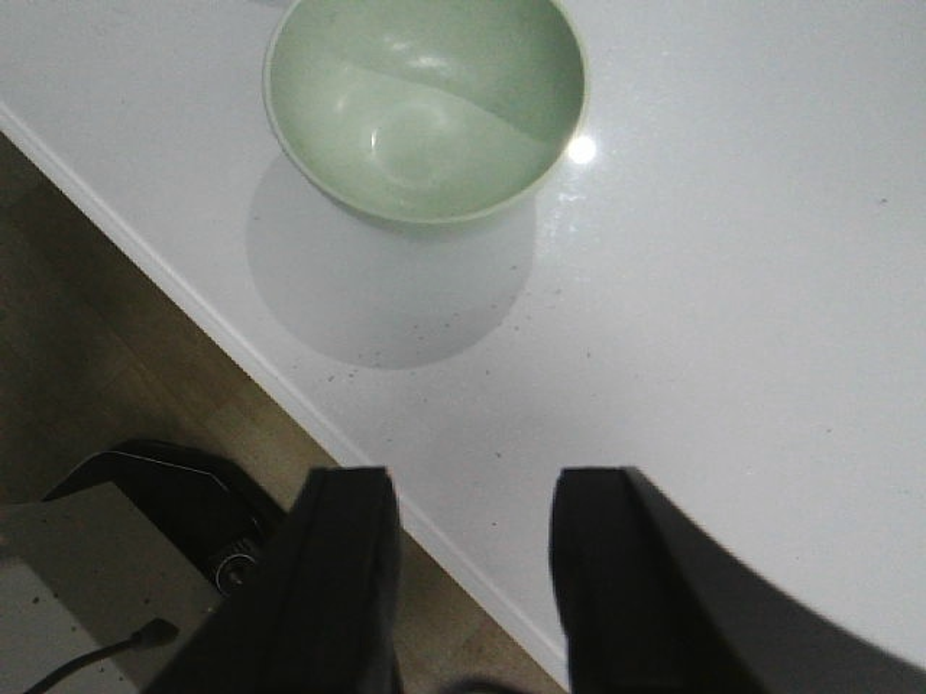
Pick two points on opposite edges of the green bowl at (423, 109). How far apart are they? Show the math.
Physical size ≈ 12.5 cm
Opposite edges: (268, 111), (580, 111)
Size in the image = 580 − 268 = 312 px
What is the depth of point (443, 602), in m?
1.047
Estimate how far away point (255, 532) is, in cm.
97.5
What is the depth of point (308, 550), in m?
0.089
